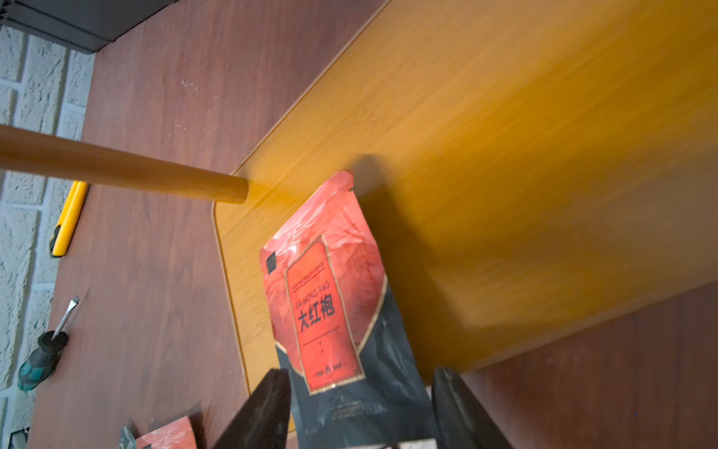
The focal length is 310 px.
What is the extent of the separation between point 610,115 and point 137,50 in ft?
1.455

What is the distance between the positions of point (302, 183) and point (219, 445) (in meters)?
0.107

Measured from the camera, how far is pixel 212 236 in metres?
0.216

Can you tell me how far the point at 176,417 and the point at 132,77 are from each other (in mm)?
334

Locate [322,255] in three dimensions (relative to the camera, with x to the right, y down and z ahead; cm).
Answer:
(-1.5, 1.2, 13.0)

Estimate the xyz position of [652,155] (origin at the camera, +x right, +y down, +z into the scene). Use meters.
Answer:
(0.077, -0.017, 0.080)

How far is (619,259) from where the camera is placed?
83mm

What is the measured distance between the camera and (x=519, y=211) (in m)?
0.098

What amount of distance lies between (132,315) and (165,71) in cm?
21.1

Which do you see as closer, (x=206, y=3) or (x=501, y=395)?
(x=501, y=395)

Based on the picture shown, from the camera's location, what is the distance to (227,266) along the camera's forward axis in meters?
0.186

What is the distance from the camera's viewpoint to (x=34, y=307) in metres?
0.508

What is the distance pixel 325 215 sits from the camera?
133 mm

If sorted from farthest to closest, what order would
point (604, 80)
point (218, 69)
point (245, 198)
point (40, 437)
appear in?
point (40, 437) → point (218, 69) → point (245, 198) → point (604, 80)

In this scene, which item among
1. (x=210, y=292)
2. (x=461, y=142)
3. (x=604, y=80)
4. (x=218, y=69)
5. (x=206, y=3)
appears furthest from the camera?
(x=206, y=3)

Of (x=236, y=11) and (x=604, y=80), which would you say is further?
(x=236, y=11)

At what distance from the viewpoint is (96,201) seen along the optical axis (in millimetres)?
382

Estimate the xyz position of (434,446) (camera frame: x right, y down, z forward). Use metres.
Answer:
(0.027, 0.074, 0.115)

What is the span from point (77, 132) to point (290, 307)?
608 mm

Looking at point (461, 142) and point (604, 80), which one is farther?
point (461, 142)

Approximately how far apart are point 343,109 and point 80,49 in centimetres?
53.5

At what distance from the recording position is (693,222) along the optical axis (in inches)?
2.96

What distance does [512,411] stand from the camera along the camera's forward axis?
0.333 feet
